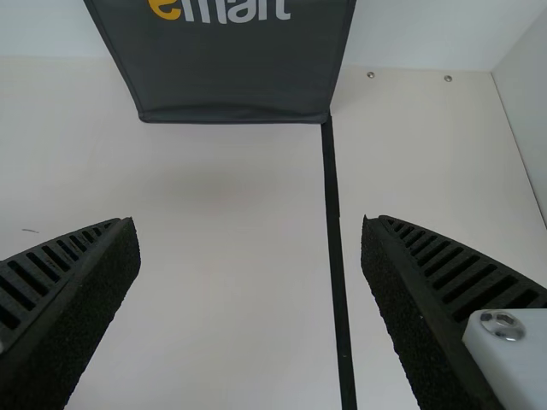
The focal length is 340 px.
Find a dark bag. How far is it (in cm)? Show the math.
Position in the image: (197, 60)
Edge pixels: (115, 61), (340, 61)
Size in pixels = 340 - 115 = 225 px
Actual size: about 28.9 cm
Distance = focal length * actual size / size in pixels = 340 * 28.9 / 225 = 43.7 cm
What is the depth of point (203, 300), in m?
0.415
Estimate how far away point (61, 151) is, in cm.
49.7
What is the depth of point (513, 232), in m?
0.475
